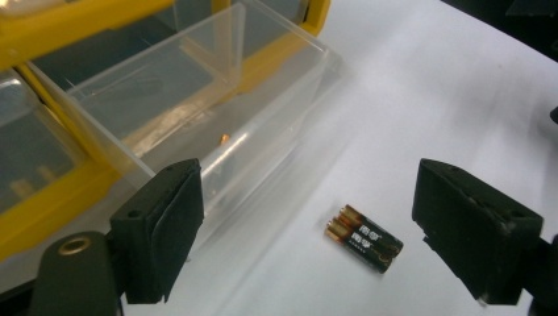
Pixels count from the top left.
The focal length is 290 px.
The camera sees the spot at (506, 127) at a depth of 31 centimetres.
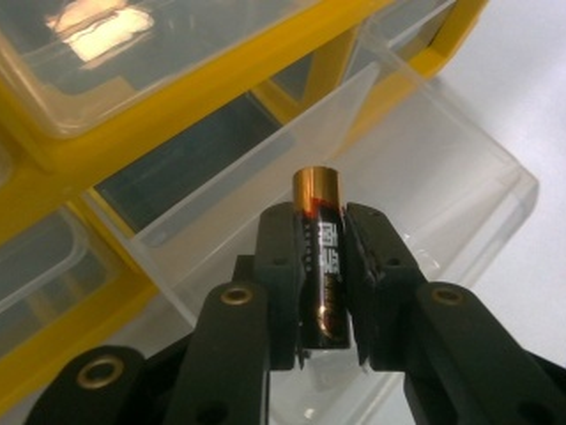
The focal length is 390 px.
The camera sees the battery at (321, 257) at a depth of 9 centimetres.
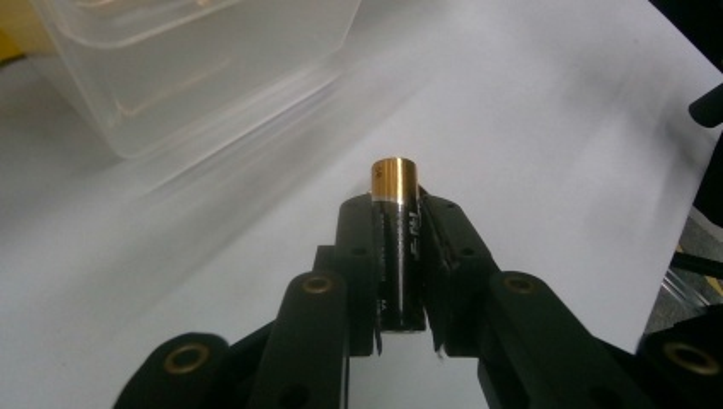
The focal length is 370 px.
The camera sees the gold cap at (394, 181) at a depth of 10 centimetres.
